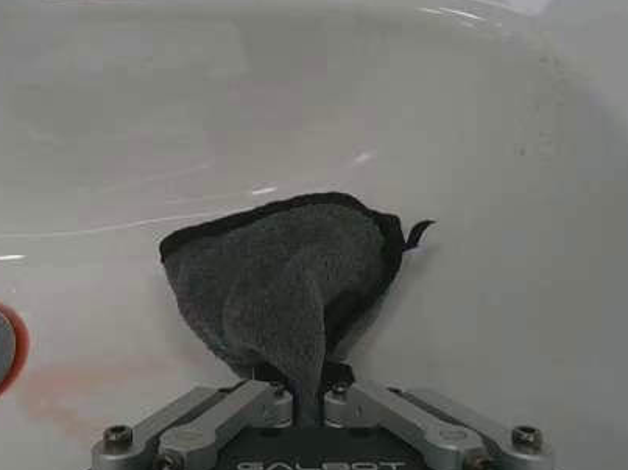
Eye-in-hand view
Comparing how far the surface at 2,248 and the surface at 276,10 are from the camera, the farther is the surface at 2,248.
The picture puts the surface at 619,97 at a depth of 0.199 metres.
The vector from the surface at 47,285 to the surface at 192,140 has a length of 0.100 metres.
